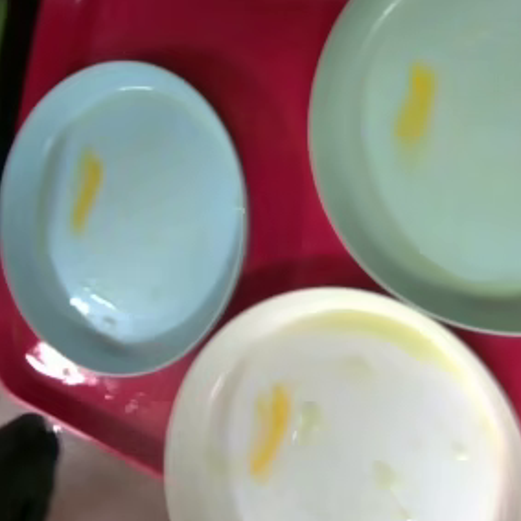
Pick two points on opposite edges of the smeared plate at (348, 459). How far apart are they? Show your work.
Actual span ~ 17.9 cm
Edge pixels: (170, 425), (518, 425)
Span in the image = 518 - 170 = 348 px
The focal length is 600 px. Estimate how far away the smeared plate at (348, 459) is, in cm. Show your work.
Distance from the camera = focal length * actual span / span in the image = 600 * 17.9 / 348 = 30.9 cm
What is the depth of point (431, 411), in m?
0.290
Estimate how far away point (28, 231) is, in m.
0.399
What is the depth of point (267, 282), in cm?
33.4
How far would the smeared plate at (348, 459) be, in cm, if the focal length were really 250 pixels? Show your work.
Distance from the camera = focal length * actual span / span in the image = 250 * 17.9 / 348 = 12.9 cm
